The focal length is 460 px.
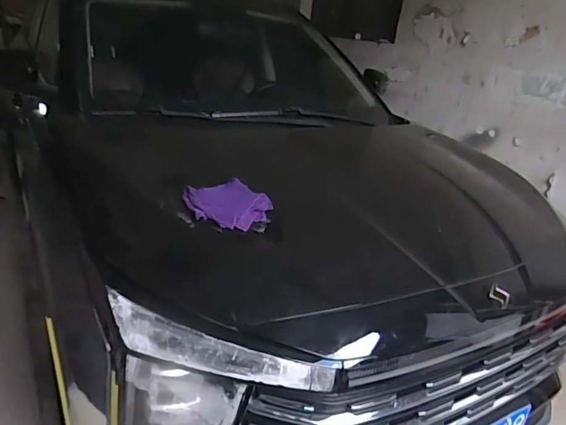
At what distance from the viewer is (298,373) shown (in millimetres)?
853

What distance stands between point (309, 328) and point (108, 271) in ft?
1.442

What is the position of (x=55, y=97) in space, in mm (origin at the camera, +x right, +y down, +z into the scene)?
(-893, -453, 1789)

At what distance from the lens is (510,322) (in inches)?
43.57

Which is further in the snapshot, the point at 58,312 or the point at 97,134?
the point at 97,134

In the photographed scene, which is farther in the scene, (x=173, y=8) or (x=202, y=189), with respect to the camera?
(x=173, y=8)

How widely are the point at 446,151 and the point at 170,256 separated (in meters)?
1.864

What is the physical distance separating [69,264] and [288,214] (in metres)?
0.573

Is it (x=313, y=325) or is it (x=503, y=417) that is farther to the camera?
(x=503, y=417)

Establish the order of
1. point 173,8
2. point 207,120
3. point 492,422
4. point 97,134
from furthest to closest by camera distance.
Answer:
1. point 173,8
2. point 207,120
3. point 97,134
4. point 492,422

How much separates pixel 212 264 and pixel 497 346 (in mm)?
716

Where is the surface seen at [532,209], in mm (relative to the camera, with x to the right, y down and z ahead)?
(953, -11, 1739)

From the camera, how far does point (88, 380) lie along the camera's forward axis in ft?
3.308

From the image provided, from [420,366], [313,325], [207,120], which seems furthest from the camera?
[207,120]

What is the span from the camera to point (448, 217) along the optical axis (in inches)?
48.89

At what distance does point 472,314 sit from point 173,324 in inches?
25.13

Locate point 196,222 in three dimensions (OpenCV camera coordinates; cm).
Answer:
(-19.2, 2.1, 101.6)

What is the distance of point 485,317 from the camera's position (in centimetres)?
105.5

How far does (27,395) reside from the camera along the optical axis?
6.161 feet

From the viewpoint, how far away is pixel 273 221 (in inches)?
42.88

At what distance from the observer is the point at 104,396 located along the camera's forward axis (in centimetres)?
95.9

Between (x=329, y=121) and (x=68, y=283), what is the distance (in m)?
1.151

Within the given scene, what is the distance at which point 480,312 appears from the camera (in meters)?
1.057
